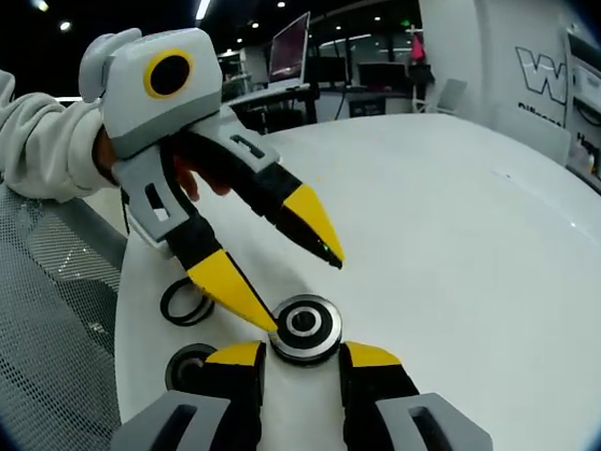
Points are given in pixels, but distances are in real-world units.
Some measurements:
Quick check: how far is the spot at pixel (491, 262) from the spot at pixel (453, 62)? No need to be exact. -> roughly 92 inches
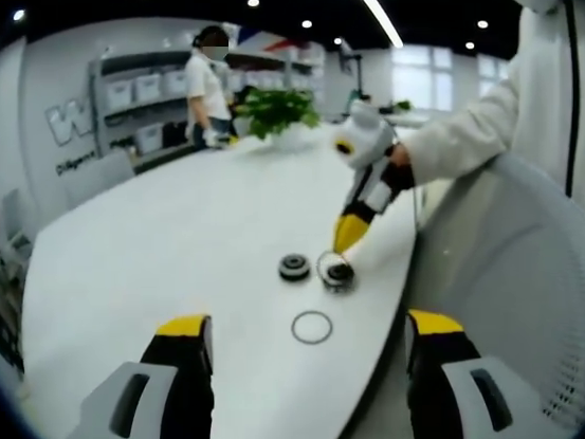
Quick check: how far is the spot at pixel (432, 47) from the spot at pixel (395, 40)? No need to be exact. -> roughly 35 inches
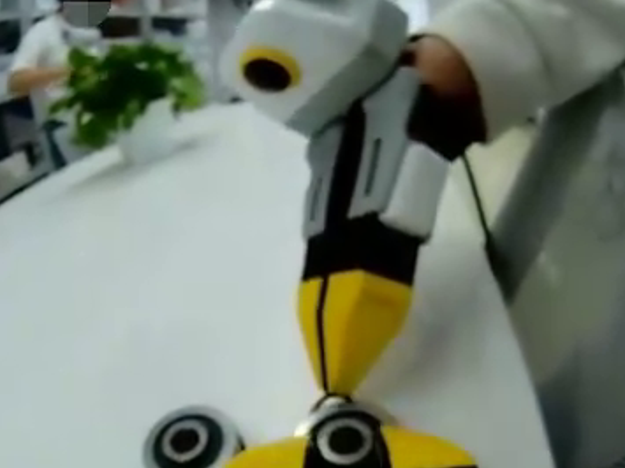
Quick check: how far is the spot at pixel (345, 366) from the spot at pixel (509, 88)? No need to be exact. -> roughly 7 inches
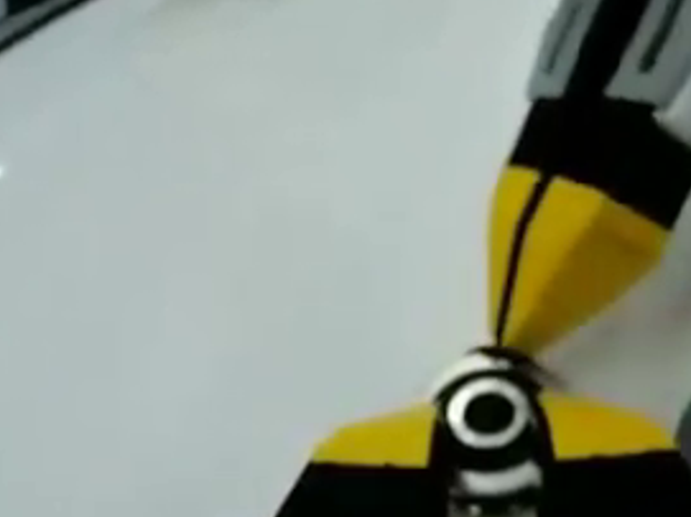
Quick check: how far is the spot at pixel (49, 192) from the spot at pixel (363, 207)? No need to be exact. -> roughly 9 inches
